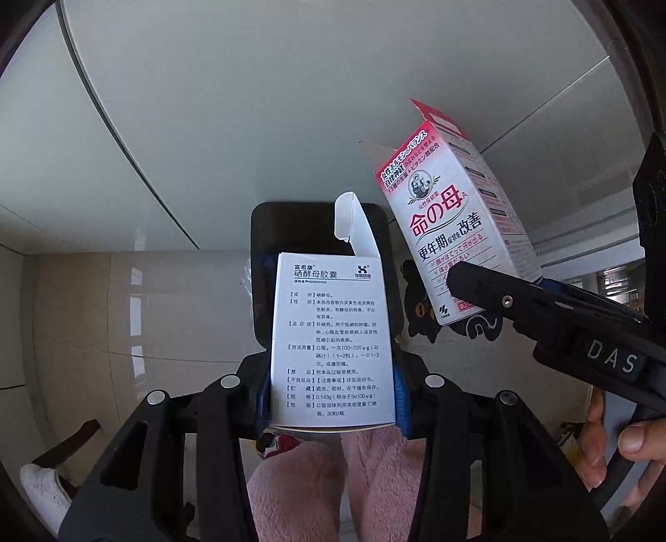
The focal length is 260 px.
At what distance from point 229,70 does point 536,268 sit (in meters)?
0.233

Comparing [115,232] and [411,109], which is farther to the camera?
[115,232]

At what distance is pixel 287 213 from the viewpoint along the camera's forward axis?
0.346m

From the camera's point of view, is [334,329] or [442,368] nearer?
[334,329]

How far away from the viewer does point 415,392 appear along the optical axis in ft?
0.239

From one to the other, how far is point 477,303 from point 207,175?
11.43 inches

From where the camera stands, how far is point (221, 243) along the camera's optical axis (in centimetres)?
51.8

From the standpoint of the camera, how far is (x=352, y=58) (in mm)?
128

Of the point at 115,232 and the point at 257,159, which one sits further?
the point at 115,232

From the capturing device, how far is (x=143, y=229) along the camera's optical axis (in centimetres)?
38.4

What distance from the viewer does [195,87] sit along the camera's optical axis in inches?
5.24

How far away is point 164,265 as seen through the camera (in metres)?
0.581

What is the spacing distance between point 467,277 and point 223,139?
0.748ft

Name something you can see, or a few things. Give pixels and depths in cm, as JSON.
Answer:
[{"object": "white medicine box", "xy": [333, 333], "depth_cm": 9.0}, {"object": "black bin", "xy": [291, 233], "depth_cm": 34.3}, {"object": "taller pink-and-white box", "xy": [449, 217], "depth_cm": 12.1}]

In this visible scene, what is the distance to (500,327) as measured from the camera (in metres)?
0.851

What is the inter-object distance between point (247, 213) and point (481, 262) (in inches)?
13.72

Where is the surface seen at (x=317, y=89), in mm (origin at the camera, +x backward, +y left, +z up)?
(-158, 12, 133)

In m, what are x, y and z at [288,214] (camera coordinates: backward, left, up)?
(-0.346, 0.062, 0.075)
